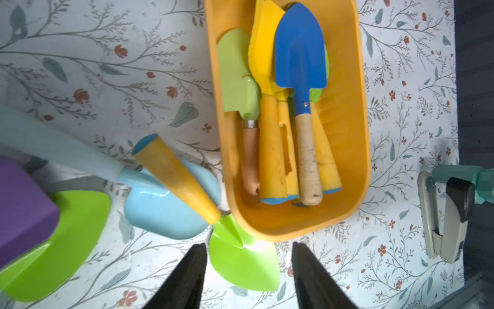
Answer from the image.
**After a 10 centimetres push forward along its pointing axis, is the end effector still shy of the light-blue scoop located at x=165, y=203?
A: No
B: Yes**
A

**After a 30 centimetres push forward along its pointing axis, is the end effector still shy of the storage box located at x=345, y=120?
A: No
B: Yes**
A

**After a 9 centimetres push forward along its pointing axis, is the end effector still shy of the purple-handled green shovel located at x=61, y=241?
A: Yes
B: No**
B

**After a 8 centimetres push forward along its pointing axis, is the end effector still shy of the blue shovel located at x=299, y=48?
A: No
B: Yes**
B

